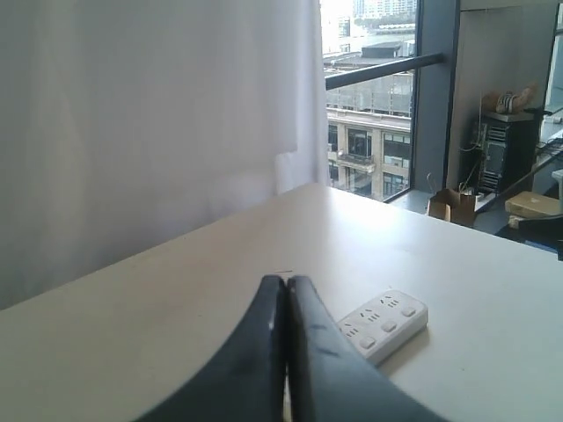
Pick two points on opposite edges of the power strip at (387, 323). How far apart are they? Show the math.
Real size ≈ 6.6 cm
Endpoints: (369, 301), (403, 343)
Size in the image = √((403 - 369)² + (343 - 301)²) = 54 px
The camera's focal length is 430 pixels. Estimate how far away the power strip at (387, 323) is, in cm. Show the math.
Depth = focal length × real size / size in the image = 430 × 6.6 / 54 = 52.6 cm
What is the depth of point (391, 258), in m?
0.721
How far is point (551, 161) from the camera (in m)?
2.705
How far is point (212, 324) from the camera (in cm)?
59.6
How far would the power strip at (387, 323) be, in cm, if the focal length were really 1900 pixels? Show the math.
Depth = focal length × real size / size in the image = 1900 × 6.6 / 54 = 232.2 cm
